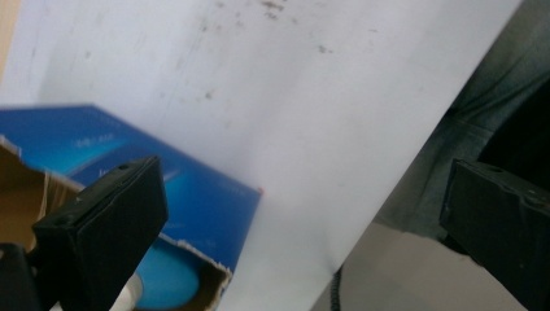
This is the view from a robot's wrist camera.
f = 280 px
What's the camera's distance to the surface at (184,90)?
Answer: about 0.341 meters
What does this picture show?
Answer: It shows an open blue box on a marked white table, seen between the two black fingers of a gripper.
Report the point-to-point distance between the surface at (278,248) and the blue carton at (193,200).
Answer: about 0.161 meters
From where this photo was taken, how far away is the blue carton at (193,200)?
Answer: about 0.271 meters
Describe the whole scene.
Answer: A white, stained tabletop runs diagonally across the view, with an open blue cardboard box at the lower left that has blue and white items inside. Black gripper fingers show at the left and right edges. Beyond the table's edge are a pale floor and what looks like dark clothing on a person.
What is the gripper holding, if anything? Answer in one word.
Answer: Nothing
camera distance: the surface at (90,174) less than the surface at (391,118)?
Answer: yes
